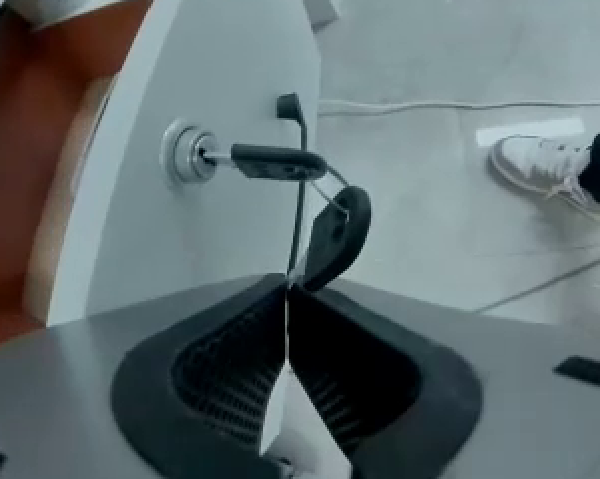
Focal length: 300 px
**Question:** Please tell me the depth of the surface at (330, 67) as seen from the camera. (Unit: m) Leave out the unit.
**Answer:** 0.738

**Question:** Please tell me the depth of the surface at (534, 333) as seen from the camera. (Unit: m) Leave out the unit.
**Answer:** 0.063

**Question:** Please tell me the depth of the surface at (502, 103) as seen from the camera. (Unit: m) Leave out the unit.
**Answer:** 0.550

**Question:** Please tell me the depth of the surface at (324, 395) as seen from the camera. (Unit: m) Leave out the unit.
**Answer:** 0.108

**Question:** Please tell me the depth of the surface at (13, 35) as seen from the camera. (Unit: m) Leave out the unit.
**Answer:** 0.173

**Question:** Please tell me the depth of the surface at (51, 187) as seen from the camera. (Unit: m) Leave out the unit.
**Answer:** 0.267

